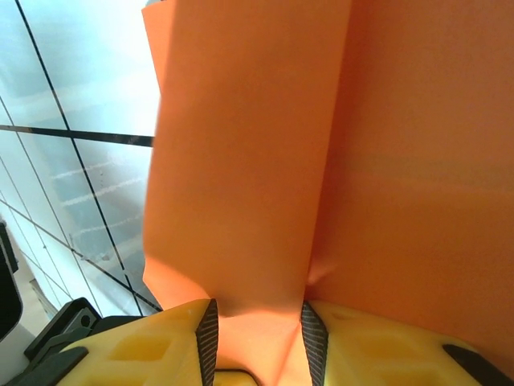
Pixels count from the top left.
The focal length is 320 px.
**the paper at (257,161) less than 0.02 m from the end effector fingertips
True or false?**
false

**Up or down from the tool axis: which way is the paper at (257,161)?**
up

